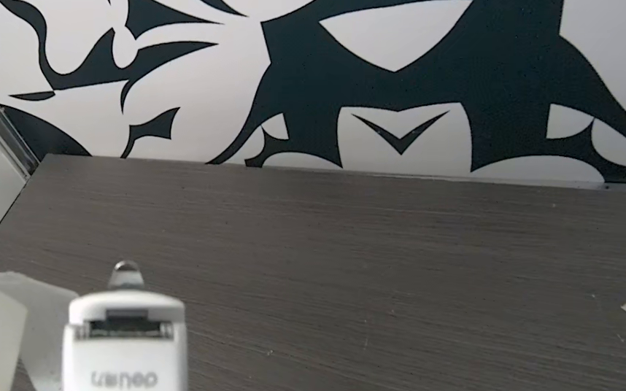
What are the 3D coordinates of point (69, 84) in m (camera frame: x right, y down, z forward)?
(-0.327, -0.145, 0.610)

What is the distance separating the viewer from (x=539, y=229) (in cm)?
51.6

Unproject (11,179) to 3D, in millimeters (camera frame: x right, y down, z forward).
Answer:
(-511, -25, 737)

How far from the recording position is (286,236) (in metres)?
0.555

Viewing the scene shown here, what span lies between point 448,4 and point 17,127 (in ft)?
2.088

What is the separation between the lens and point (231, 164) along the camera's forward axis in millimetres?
647

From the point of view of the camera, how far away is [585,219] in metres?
0.514

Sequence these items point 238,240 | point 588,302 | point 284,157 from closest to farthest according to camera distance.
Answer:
point 588,302, point 238,240, point 284,157

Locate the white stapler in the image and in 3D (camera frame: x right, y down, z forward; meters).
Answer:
(123, 383), at (-0.029, 0.027, 0.071)

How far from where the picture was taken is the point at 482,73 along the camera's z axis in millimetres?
498

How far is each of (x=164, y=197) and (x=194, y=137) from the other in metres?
0.084

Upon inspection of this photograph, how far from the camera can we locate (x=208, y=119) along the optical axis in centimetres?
60.7

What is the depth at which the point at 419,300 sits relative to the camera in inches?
19.21

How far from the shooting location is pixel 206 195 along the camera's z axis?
61.7 centimetres

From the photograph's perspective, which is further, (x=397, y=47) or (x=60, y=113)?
(x=60, y=113)

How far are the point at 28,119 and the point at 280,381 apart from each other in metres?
0.548

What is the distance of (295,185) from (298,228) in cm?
5.9

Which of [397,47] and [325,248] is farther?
[325,248]
